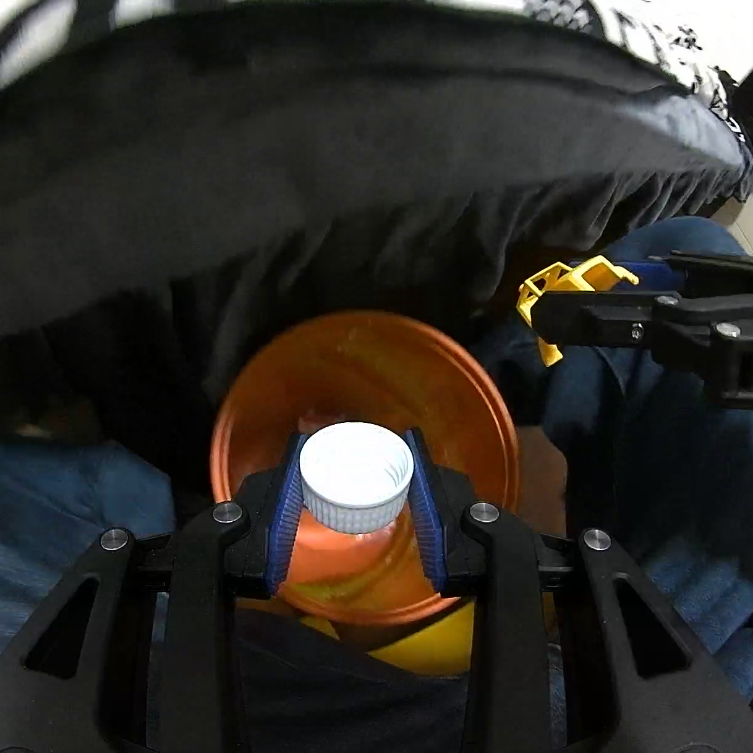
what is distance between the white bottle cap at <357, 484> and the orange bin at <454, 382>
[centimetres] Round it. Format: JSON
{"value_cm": 25}
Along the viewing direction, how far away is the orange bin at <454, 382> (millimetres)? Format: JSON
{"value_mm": 328}
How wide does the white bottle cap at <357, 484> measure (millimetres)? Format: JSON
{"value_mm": 30}
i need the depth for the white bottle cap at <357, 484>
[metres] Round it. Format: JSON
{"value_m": 0.10}
